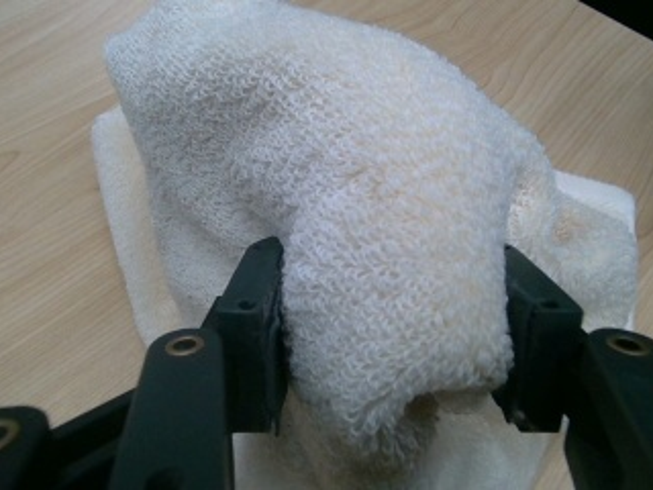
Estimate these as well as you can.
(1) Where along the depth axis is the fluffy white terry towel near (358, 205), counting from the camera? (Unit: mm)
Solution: Roughly 79 mm.
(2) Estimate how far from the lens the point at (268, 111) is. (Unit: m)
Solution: I'd estimate 0.089 m.
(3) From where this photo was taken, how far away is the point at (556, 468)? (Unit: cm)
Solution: Somewhere near 18.1 cm.
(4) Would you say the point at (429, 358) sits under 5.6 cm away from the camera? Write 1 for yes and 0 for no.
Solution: 0
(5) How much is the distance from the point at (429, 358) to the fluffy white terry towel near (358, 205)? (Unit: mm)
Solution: I get 29 mm.
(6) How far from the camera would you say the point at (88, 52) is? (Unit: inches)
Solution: Around 11.1 in.
